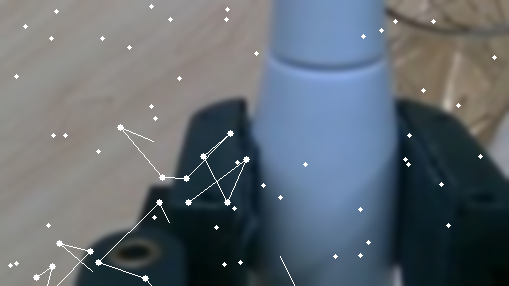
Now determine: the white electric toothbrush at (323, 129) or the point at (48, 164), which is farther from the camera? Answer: the point at (48, 164)
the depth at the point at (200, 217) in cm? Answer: ~7.5 cm
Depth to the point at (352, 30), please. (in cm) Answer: ~8.2 cm
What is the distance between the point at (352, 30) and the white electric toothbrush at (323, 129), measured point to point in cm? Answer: ~1.4 cm
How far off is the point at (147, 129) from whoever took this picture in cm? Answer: ~29.5 cm
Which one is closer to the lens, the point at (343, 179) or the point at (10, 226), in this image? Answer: the point at (343, 179)
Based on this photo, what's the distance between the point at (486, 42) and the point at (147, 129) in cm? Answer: ~16.0 cm
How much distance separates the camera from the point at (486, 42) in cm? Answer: ~19.2 cm
